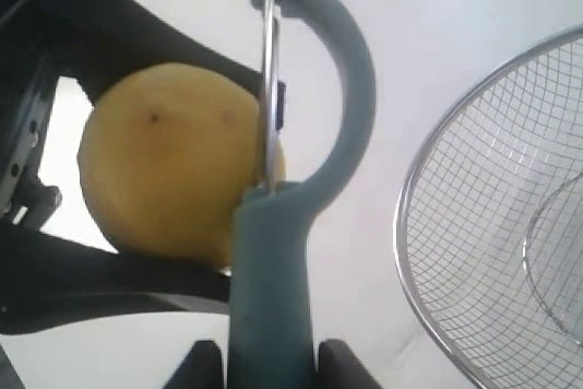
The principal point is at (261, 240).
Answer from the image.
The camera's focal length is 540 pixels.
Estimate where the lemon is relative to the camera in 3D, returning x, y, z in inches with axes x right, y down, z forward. -0.8, -0.7, 4.8
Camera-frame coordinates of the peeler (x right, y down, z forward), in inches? 0.1, 0.9, 4.0
